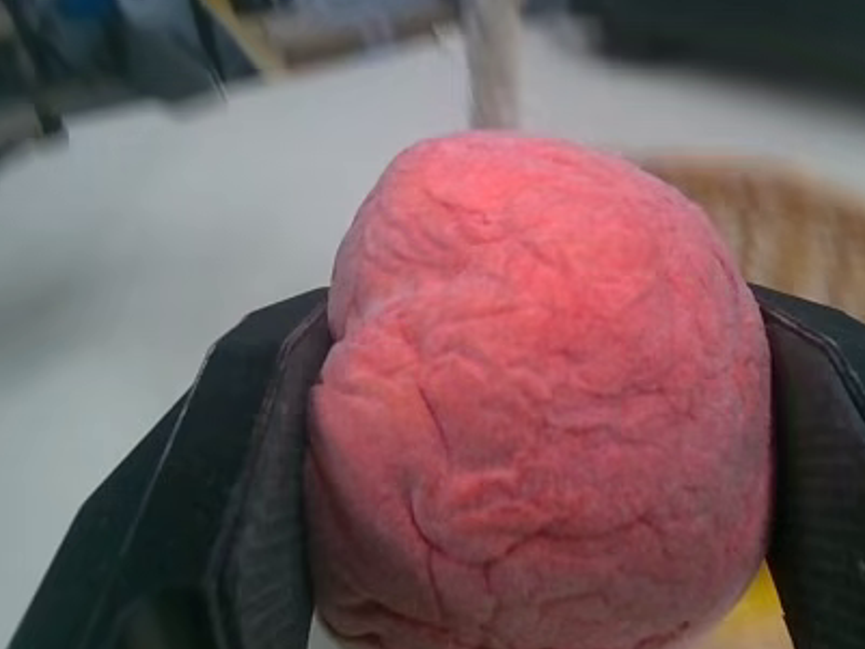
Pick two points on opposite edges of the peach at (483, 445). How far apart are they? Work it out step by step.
Real size ≈ 4.1 cm
Endpoints: (309, 445), (773, 445)
Apparent size = 773 - 309 = 464 px
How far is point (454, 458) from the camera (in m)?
0.068
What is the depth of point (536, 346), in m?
0.070
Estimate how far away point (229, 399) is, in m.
0.068
